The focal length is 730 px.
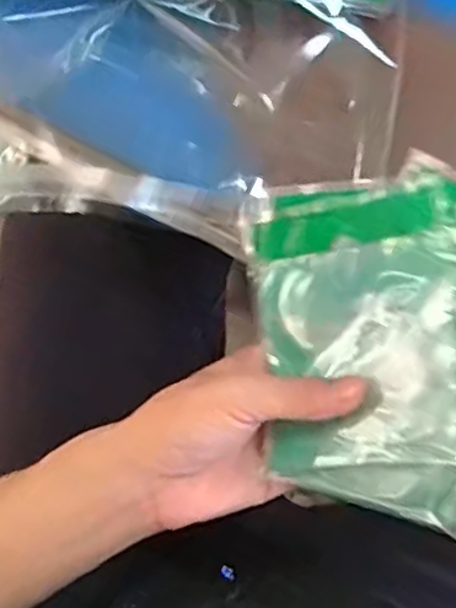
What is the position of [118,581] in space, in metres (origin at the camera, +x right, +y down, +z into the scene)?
(-0.070, 0.182, 0.514)

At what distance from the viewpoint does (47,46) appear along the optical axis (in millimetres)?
407

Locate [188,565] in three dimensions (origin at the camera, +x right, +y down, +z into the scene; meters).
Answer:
(-0.025, 0.174, 0.515)

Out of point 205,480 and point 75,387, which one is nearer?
point 205,480

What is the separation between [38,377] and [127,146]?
19.7 centimetres

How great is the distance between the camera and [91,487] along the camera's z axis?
0.38 m

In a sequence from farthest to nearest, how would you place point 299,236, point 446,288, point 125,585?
point 125,585 → point 299,236 → point 446,288

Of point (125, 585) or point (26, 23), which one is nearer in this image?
point (26, 23)

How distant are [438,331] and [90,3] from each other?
25.7 cm

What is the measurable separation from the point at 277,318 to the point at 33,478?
14.7 cm

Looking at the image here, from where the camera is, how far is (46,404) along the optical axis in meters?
0.54

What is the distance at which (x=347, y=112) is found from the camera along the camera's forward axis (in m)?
0.41

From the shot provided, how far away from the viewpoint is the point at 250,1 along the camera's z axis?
15.22 inches

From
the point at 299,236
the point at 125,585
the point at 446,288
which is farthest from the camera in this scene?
the point at 125,585

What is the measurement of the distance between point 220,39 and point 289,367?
18.3 cm

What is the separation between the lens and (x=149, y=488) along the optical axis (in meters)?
0.37

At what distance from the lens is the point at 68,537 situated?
378mm

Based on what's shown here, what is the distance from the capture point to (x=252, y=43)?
39.5 cm

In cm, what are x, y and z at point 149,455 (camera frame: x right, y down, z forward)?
(-3.7, 7.3, 37.2)

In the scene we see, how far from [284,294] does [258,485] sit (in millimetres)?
101

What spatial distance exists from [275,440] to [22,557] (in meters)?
0.13

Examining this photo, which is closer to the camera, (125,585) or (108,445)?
(108,445)

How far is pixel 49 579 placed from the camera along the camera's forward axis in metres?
0.39
